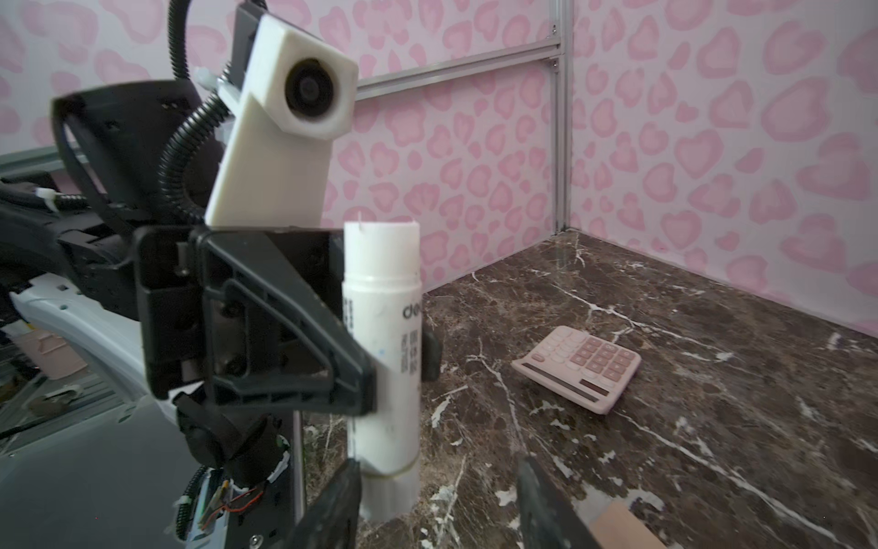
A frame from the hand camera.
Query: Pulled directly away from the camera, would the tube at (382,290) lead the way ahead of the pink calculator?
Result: no
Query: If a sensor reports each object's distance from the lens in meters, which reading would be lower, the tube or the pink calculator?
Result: the tube
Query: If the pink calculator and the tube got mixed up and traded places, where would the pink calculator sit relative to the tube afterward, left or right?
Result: left
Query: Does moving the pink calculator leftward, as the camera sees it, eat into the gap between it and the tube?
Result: yes
